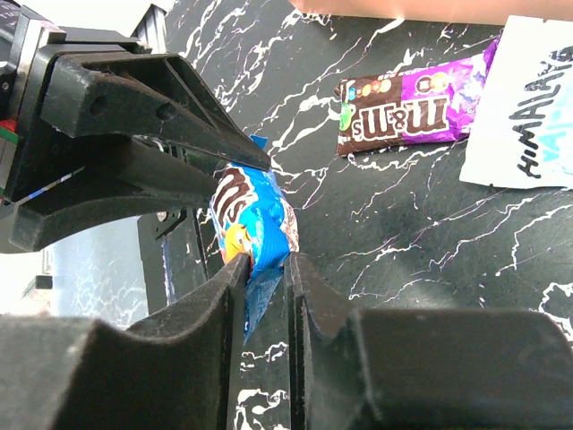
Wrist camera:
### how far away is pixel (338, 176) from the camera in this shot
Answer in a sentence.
Measured from the camera, pixel (338, 176) is 29.0 centimetres away.

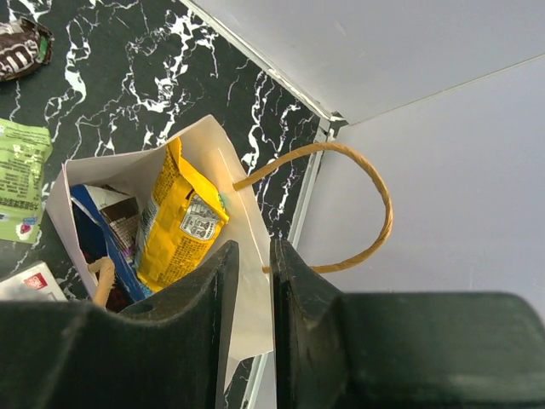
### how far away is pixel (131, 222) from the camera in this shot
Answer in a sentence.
Measured from the camera, pixel (131, 222) is 26.9 centimetres away.

